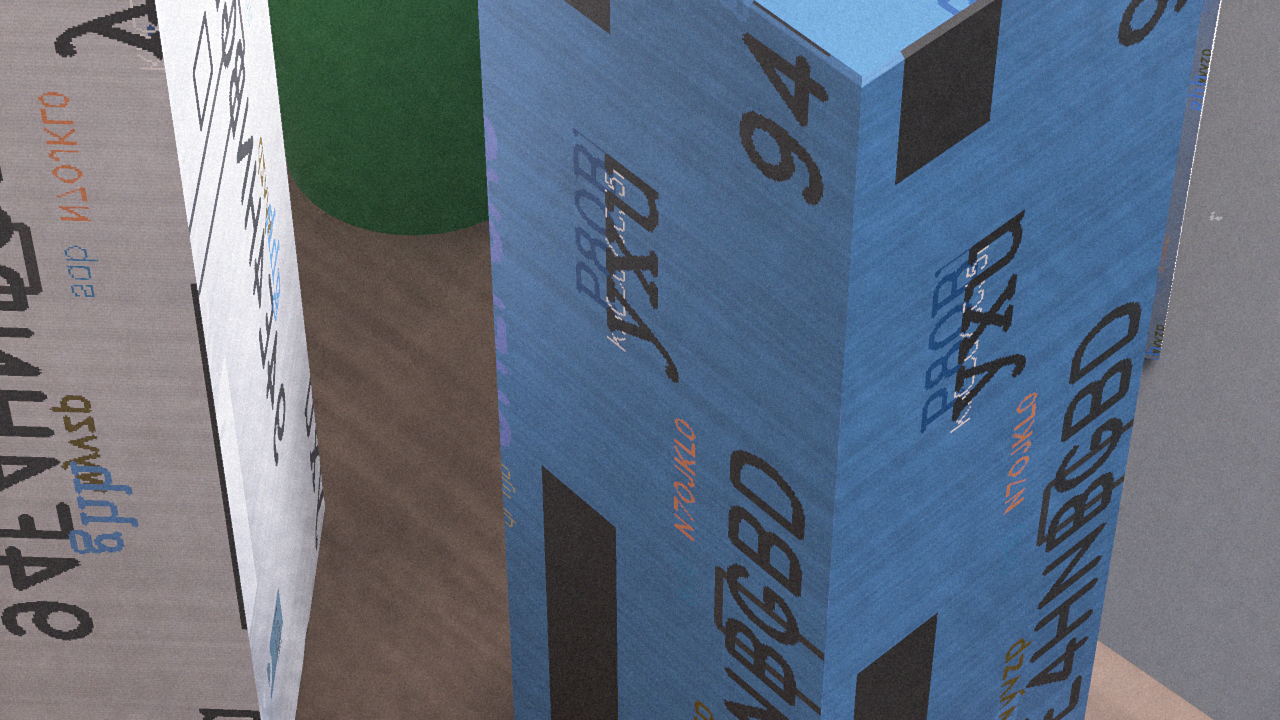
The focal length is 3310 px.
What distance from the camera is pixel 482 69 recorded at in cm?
46.0

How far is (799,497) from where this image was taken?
17.89 inches

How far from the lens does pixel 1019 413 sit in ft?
1.55

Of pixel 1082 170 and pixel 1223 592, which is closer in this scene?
pixel 1082 170

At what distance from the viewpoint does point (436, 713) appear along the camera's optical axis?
0.59 metres

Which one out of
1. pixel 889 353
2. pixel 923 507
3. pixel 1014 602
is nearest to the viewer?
pixel 889 353

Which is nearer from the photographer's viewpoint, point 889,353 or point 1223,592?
point 889,353

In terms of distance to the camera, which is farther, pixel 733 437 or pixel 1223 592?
pixel 1223 592

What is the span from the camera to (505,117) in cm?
46.2

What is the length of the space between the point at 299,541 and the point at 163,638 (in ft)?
0.20

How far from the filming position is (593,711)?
1.791ft

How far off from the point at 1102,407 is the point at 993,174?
0.08 m

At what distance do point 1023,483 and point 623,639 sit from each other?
0.240 ft

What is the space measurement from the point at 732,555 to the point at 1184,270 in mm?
217

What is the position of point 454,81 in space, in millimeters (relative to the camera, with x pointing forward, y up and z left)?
(635, 53, 36)

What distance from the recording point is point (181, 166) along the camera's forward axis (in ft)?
1.49

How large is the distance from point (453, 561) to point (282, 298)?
7.9 centimetres

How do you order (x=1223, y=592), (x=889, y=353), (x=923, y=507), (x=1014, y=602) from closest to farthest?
(x=889, y=353)
(x=923, y=507)
(x=1014, y=602)
(x=1223, y=592)

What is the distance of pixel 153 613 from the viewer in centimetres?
52.8

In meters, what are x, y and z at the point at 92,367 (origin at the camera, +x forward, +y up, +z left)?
(0.484, -0.001, 0.080)

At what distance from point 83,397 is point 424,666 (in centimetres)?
12.8

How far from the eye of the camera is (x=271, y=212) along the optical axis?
0.54 meters

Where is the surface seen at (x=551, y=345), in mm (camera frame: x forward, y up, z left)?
(488, 2, 13)
